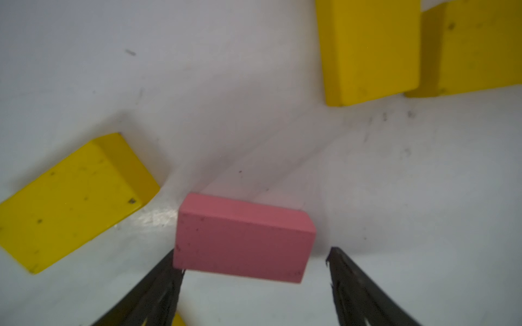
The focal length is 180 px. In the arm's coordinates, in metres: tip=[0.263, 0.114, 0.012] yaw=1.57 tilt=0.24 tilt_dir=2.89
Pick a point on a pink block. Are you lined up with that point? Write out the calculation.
Pink block: at (238, 238)
Where the gripper would land: (255, 252)
Gap right in the picture ~ -0.008 m
Gap up in the picture ~ 0.024 m
Picture right, in the arm's axes = (cos(yaw), sin(yaw)) = (cos(1.57), sin(1.57)) = (0.001, 1.000)
Picture up, in the arm's axes = (-sin(yaw), cos(yaw)) = (-1.000, 0.001)
Move = gap right * picture right + gap up * picture up = -0.008 * (0.001, 1.000) + 0.024 * (-1.000, 0.001) = (-0.024, -0.008) m
New position = tip + move = (0.263, 0.114) + (-0.024, -0.008) = (0.239, 0.106) m
Length of the move = sqrt((-0.024)**2 + (-0.008)**2) = 0.025 m
Lined up (within 0.02 m)? 0.025 >= 0.02, so no
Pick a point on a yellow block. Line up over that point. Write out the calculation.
Yellow block: at (100, 185)
Where the gripper would land: (255, 252)
Gap right in the picture ~ -0.061 m
Gap up in the picture ~ 0.045 m
Picture right, in the arm's axes = (cos(yaw), sin(yaw)) = (cos(1.57), sin(1.57)) = (0.001, 1.000)
Picture up, in the arm's axes = (-sin(yaw), cos(yaw)) = (-1.000, 0.001)
Move = gap right * picture right + gap up * picture up = -0.061 * (0.001, 1.000) + 0.045 * (-1.000, 0.001) = (-0.045, -0.061) m
New position = tip + move = (0.263, 0.114) + (-0.045, -0.061) = (0.218, 0.053) m
Length of the move = sqrt((-0.045)**2 + (-0.061)**2) = 0.076 m
Lined up before moving (within 0.02 m)? 0.076 >= 0.02, so no
